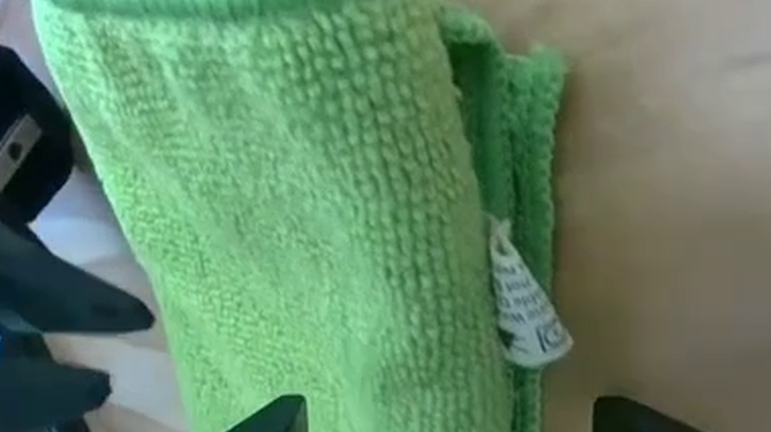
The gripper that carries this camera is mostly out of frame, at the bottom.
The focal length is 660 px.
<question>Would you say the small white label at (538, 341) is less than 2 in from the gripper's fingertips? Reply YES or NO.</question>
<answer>YES</answer>
